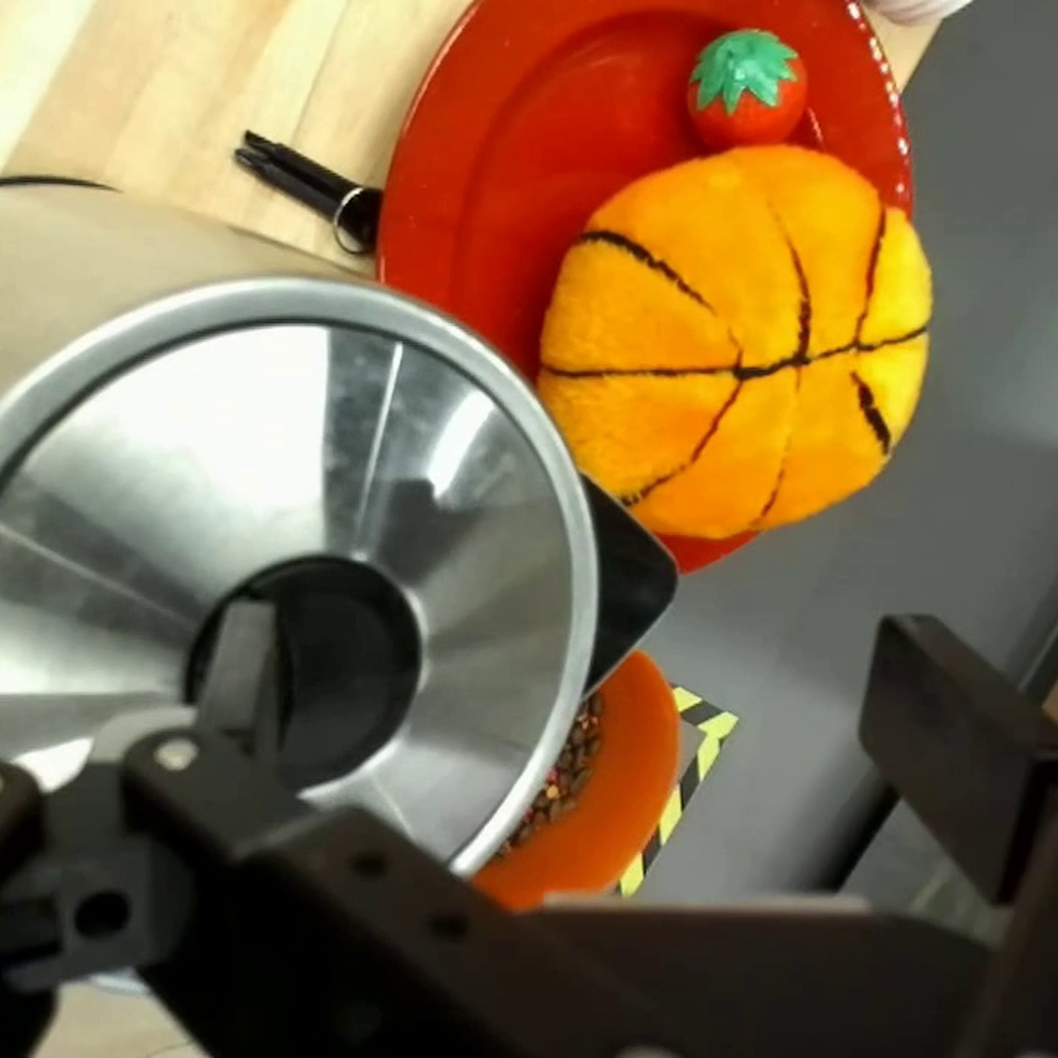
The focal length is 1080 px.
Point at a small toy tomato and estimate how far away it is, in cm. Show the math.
Pixel: (748, 93)
Opposite edges: (688, 96), (808, 79)
Apparent size = √((808 − 688)² + (96 − 79)²) = 121 px
Physical size ≈ 4.4 cm
Distance = focal length × physical size ÷ apparent size = 1080 × 4.4 ÷ 121 = 39.3 cm
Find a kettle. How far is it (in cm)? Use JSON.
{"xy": [121, 423], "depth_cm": 14.9}
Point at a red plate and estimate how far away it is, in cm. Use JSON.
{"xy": [545, 119], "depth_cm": 40.7}
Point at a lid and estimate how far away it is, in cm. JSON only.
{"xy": [303, 457], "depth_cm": 15.9}
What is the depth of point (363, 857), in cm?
9.3
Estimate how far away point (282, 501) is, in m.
0.159
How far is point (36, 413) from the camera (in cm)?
14.4
